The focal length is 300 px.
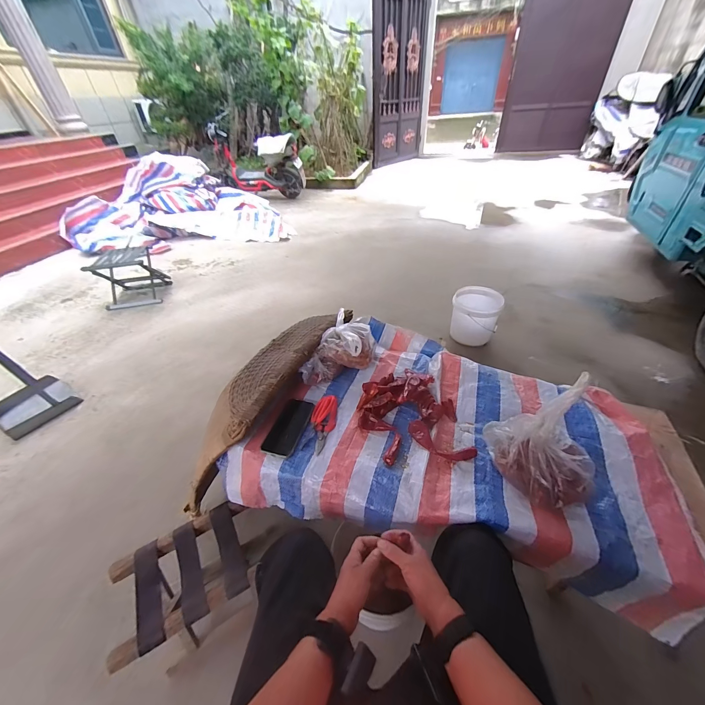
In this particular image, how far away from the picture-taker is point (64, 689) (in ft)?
2.252

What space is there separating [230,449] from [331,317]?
1.576 feet

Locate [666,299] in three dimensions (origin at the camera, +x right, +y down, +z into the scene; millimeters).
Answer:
(1987, -336, 1921)

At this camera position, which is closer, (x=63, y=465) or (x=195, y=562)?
(x=195, y=562)

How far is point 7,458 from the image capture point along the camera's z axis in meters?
1.133

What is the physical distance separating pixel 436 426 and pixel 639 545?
393 mm

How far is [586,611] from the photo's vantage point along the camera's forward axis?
2.756 ft

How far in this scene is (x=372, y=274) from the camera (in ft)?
8.346

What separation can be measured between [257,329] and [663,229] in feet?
8.867

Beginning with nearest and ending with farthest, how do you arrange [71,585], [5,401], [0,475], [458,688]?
[458,688] < [71,585] < [0,475] < [5,401]

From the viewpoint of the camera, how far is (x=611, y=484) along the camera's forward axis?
23.89 inches

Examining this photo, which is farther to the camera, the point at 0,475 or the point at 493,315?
the point at 493,315

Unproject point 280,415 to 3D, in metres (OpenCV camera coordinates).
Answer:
(-0.182, 0.158, 0.763)

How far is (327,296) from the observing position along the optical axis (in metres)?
2.294

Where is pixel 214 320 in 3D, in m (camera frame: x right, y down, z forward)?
(-0.893, -0.211, 1.969)

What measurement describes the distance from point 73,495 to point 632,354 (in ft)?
8.377

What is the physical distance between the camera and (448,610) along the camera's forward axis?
1.398 feet

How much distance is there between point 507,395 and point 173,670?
1046mm

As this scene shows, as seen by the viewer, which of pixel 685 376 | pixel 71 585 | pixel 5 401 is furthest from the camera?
pixel 685 376

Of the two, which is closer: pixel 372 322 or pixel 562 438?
pixel 562 438

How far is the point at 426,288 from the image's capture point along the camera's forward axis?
2.399m

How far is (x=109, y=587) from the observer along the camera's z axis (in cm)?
82.9

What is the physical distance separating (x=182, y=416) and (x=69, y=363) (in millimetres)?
773
